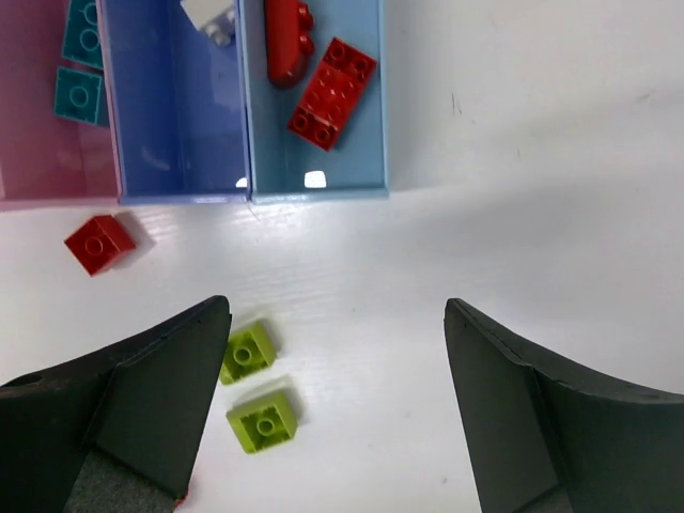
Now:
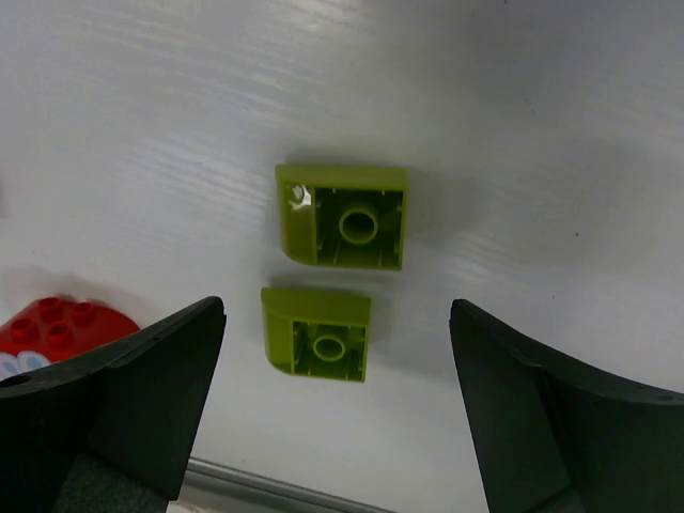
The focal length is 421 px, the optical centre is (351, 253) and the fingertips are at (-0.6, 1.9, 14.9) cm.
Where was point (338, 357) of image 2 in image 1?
[272, 431]
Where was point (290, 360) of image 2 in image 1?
[251, 444]
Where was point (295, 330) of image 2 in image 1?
[243, 423]
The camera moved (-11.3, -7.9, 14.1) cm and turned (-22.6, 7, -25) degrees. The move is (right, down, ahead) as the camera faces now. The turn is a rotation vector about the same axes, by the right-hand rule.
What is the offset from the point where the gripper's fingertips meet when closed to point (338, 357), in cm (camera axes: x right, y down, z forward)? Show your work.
In image 1: (272, 431)
Lens distortion: small
With the camera's turn undone = (272, 431) rotated by (22.6, -7, 25) degrees = (193, 205)
Parallax in y = 205 - 357 = -152 px
Pixels from centre = 205 - 253 = -48 px
Depth = (focal length · move down - pixels from centre · move ahead) / parallax = (421 · (-7.9) - (-48) · 14.1) / (-152) = (-3325.9 - (-676.8)) / (-152) = -2649.1 / (-152) = 17.4 cm
Right of the camera = (x - centre x) · depth / focal length = (338 - 351) · 17.4 / 421 = -0.5 cm
Down from the camera = (y - centre y) · depth / focal length = (357 - 253) · 17.4 / 421 = 4.3 cm
Offset = (right, down, depth) - fingertips = (-0.5, 4.3, 17.4) - (-0.6, 1.9, 14.9) = (0.1, 2.4, 2.5) cm
Would closing now pinch that exact spot? no
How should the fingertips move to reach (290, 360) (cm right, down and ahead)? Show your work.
In image 1: (251, 444)
Lens distortion: small
With the camera's turn undone = (251, 444) rotated by (22.6, -7, 25) degrees = (170, 207)
Parallax in y = 207 - 360 = -153 px
Pixels from centre = 207 - 253 = -46 px
Depth = (focal length · move down - pixels from centre · move ahead) / parallax = (421 · (-7.9) - (-46) · 14.1) / (-153) = (-3325.9 - (-648.6)) / (-153) = -2677.3 / (-153) = 17.5 cm
Right of the camera = (x - centre x) · depth / focal length = (290 - 351) · 17.5 / 421 = -2.5 cm
Down from the camera = (y - centre y) · depth / focal length = (360 - 253) · 17.5 / 421 = 4.4 cm
Offset = (right, down, depth) - fingertips = (-2.5, 4.4, 17.5) - (-0.6, 1.9, 14.9) = (-1.9, 2.5, 2.6) cm
Would closing now pinch that exact spot? no
